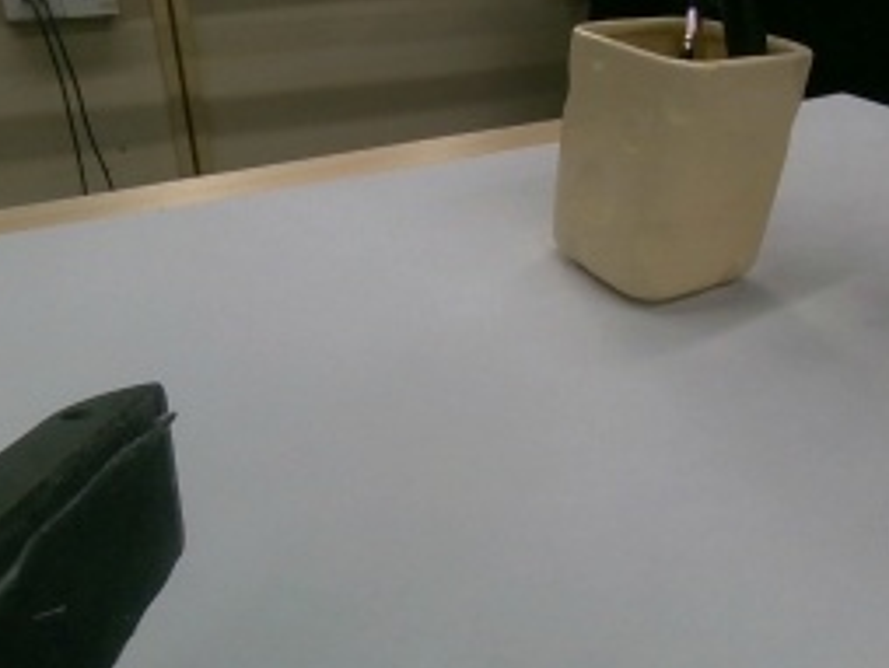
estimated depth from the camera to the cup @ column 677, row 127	29.7 cm
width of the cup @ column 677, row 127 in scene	9.5 cm
